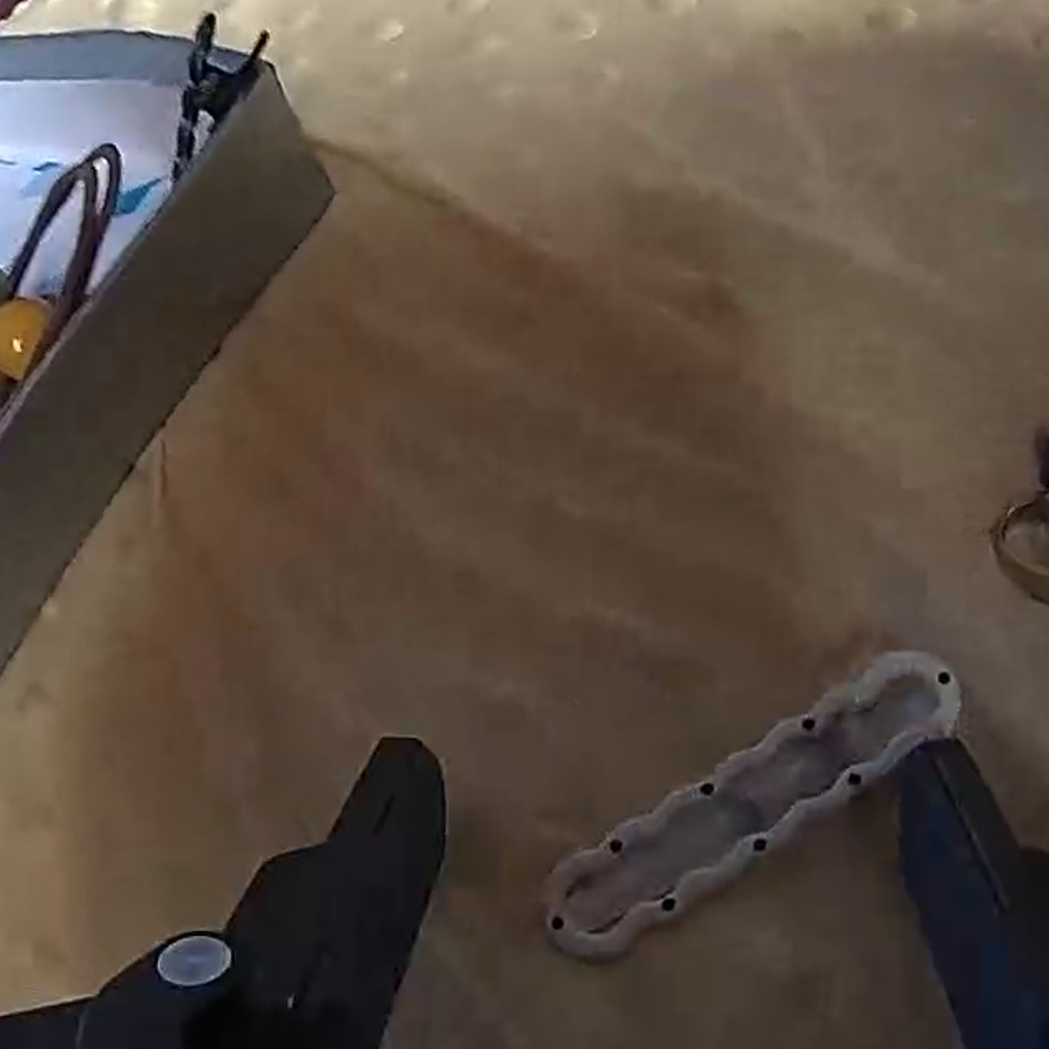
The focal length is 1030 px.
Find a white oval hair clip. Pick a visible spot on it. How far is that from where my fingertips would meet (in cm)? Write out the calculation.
Where the fingertips would meet: at (670, 771), depth ~ 13.1 cm
White oval hair clip: at (750, 805), depth ~ 12.0 cm
Ahead = object depth - fingertip depth = 12.0 - 13.1 = -1.1 cm
Right of the fingertips ~ 1.0 cm
Down from the fingertips ~ 0.2 cm
Straight-line distance = sqrt(ahead**2 + right**2 + down**2) = sqrt((-1.1)**2 + 1.0**2 + 0.2**2) = 1.5 cm
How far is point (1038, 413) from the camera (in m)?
0.143
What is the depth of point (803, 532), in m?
0.139
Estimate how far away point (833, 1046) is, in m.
0.102
